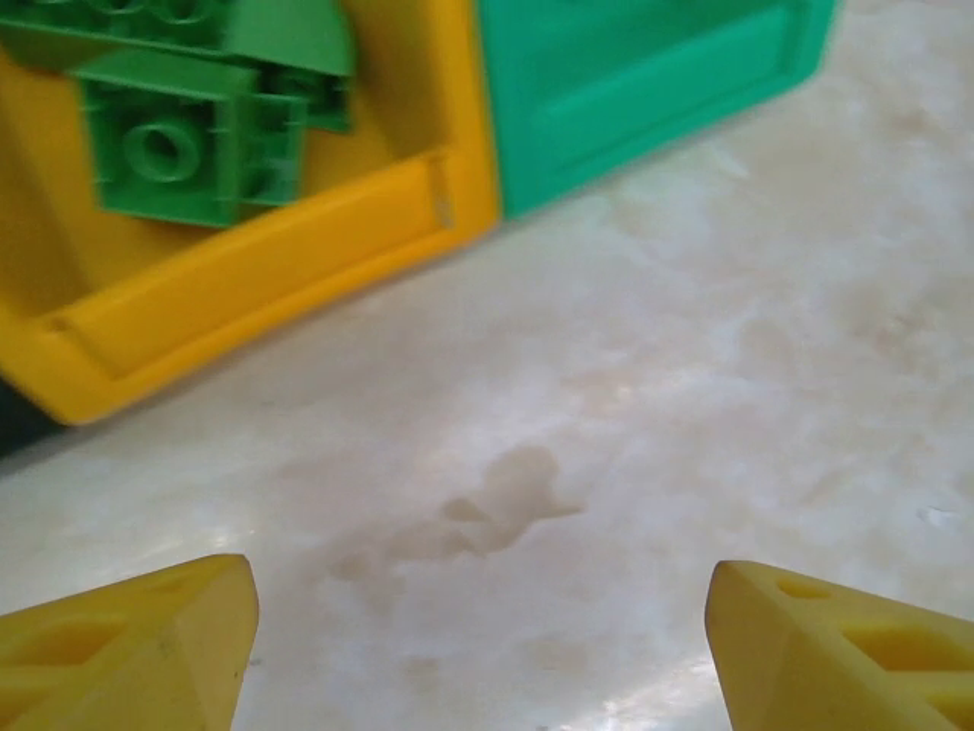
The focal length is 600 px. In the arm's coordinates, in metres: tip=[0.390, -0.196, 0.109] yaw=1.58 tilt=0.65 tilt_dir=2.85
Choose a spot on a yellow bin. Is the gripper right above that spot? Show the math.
Yellow bin: at (116, 303)
Spot straight below the gripper: (416, 529)
Offset right in the image ≈ -0.072 m
Offset up in the image ≈ 0.055 m
Image right, in the arm's axes = (cos(yaw), sin(yaw)) = (cos(1.58), sin(1.58)) = (-0.009, 1.000)
Image up, in the arm's axes = (-sin(yaw), cos(yaw)) = (-1.000, -0.009)
Move = offset right × image right + offset up × image up = -0.072 × (-0.009, 1.000) + 0.055 × (-1.000, -0.009) = (-0.054, -0.072) m
Goal = tip + move = (0.390, -0.196) + (-0.054, -0.072) = (0.336, -0.268) m
Length of the move = √((-0.054)² + (-0.072)²) = 0.090 m
Lined up (within 0.02 m)? 0.090 ≥ 0.02, so no
